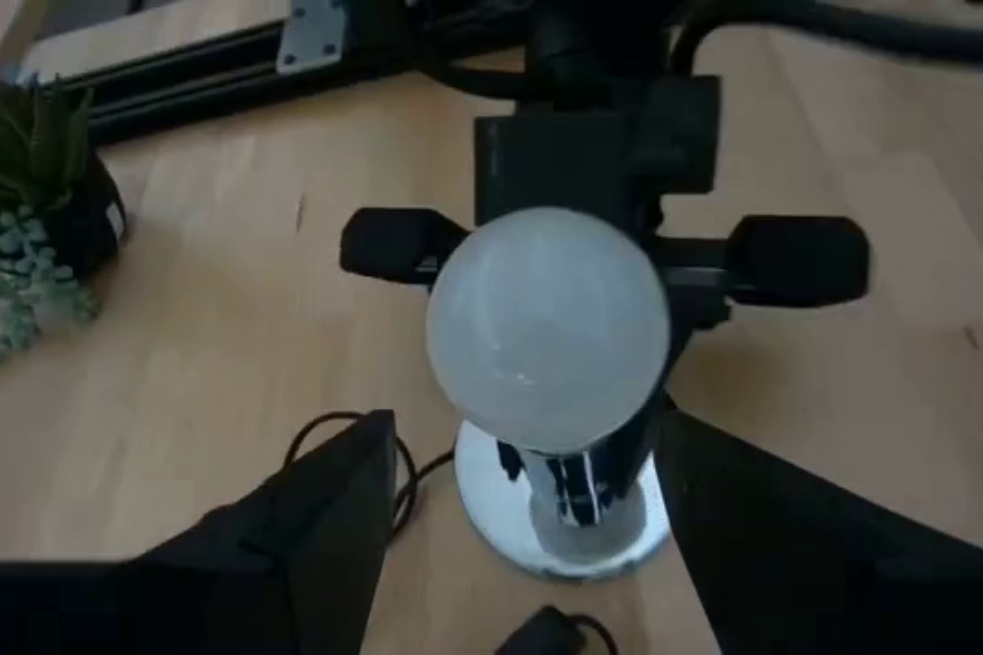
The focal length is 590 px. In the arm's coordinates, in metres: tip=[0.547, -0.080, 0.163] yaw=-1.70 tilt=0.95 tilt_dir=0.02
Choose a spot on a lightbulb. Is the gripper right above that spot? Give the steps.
Lightbulb: at (548, 328)
Where the gripper would land: (579, 586)
Gap right in the image: about 0.006 m, ignoring height (the point only appears left of the landing spot because of the viewpoint)
Gap up in the image: about 0.027 m
Image right, in the arm's axes = (cos(yaw), sin(yaw)) = (cos(-1.70), sin(-1.70)) = (-0.129, -0.992)
Image up, in the arm's axes = (-sin(yaw), cos(yaw)) = (0.992, -0.129)
Move = gap right * image right + gap up * image up = 0.006 * (-0.129, -0.992) + 0.027 * (0.992, -0.129) = (0.026, -0.009) m
Target = tip + move = (0.547, -0.080) + (0.026, -0.009) = (0.573, -0.089) m
Length of the move = sqrt(0.026^2 + (-0.009)^2) = 0.028 m
Lined up (within 0.02 m)? 0.028 >= 0.02, so no
